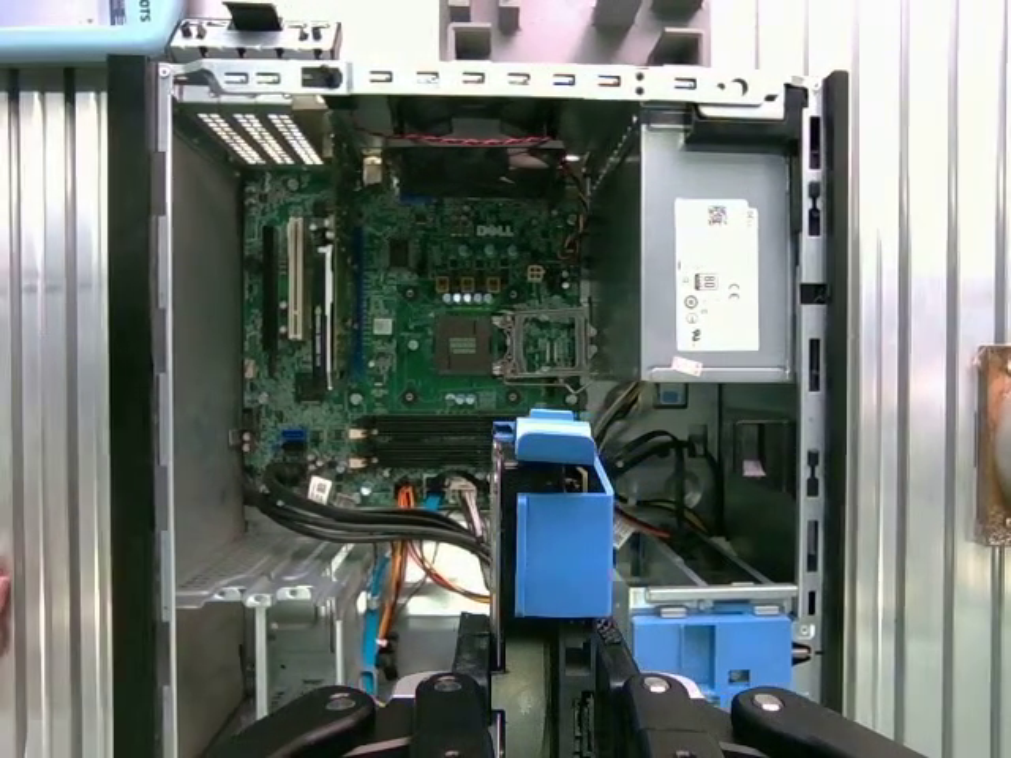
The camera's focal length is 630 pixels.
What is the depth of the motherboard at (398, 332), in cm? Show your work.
Real size: about 24.5 cm
Edge pixels: (243, 331), (587, 334)
Size in the image = sqrt((587 - 243)^2 + (334 - 331)^2) = 344 px
Distance from the camera = focal length * real size / size in the image = 630 * 24.5 / 344 = 44.9 cm
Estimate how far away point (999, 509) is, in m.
0.48
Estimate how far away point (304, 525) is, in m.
0.38
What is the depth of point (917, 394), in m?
0.49
